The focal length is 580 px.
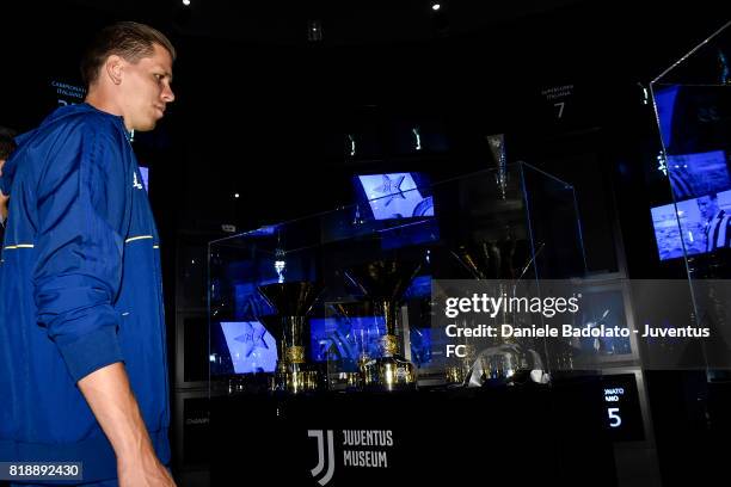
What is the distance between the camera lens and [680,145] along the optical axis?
2.10 meters

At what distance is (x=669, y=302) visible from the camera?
4.34m

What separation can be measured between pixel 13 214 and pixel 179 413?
3.85 meters

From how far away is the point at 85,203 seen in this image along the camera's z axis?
982 mm

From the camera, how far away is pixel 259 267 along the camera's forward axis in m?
2.77

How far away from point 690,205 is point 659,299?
8.50 ft

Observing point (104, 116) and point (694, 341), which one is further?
point (694, 341)

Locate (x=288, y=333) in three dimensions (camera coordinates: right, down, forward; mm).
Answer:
(-334, 391, 2500)

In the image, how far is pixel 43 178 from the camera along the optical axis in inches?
40.4

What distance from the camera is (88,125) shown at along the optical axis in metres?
1.06

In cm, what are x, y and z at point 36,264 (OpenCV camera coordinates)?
(-56, 4, 98)

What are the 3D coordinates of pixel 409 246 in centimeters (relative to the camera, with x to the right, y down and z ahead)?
(18, 1, 235)

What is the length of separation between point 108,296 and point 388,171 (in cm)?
433

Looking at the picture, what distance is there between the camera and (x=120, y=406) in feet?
2.92

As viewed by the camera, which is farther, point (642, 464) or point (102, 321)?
point (642, 464)

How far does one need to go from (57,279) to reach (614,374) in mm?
4052

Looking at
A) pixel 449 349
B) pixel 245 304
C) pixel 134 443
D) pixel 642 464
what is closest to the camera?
pixel 134 443

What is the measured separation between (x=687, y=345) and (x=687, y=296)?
370mm

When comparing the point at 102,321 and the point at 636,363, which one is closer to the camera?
the point at 102,321

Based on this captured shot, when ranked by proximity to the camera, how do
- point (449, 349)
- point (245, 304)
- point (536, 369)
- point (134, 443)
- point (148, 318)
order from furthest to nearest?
point (245, 304), point (449, 349), point (536, 369), point (148, 318), point (134, 443)

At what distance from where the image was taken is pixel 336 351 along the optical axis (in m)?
2.46

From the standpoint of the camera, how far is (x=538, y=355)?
1769mm

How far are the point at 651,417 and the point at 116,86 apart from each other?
4.09 metres
